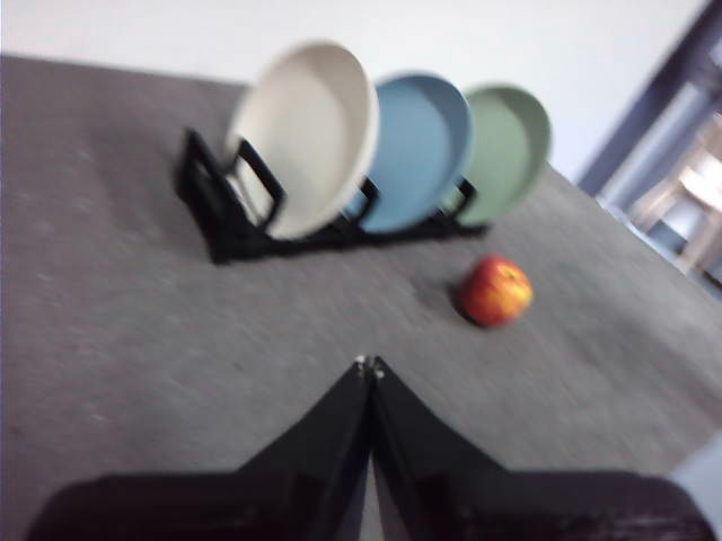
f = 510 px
(1) Of the surface at [437, 468] and the surface at [352, 498], which is a longer way from the camera?
Solution: The surface at [352, 498] is the more distant one.
(2) What's the 3D distance the surface at [389, 102] to the surface at [522, 251]?
Solution: ~11.5 in
(3) The surface at [645, 377] is how far from the surface at [437, 468]?
Solution: Best guess: 25.2 in.
(4) Pick the farther one: the surface at [522, 251] or the surface at [71, 98].
Solution: Probably the surface at [522, 251].
(5) 20 in: is the surface at [156, 51] farther than that from the camera? (yes/no)
Solution: yes
(6) How far from the camera would you say the surface at [389, 102] is?
Solution: Roughly 24.6 in from the viewpoint.
